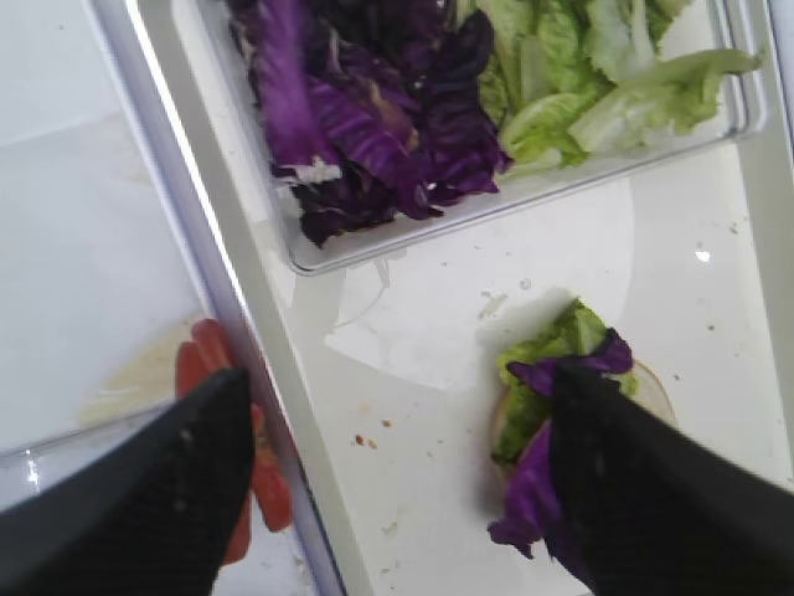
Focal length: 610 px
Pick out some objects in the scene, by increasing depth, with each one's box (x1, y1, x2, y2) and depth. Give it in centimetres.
- green lettuce leaf: [568, 50, 762, 154]; 22.6 cm
- green lettuce leaf: [586, 0, 656, 82]; 24.5 cm
- green lettuce leaf: [537, 0, 603, 94]; 25.2 cm
- green lettuce leaf: [500, 93, 593, 170]; 25.5 cm
- green lettuce leaf: [476, 0, 533, 109]; 25.5 cm
- green lettuce leaf: [516, 36, 551, 111]; 25.9 cm
- green lettuce leaf: [479, 55, 509, 127]; 26.0 cm
- clear plastic tray: [185, 0, 764, 274]; 27.5 cm
- green lettuce leaf: [491, 299, 636, 464]; 27.6 cm

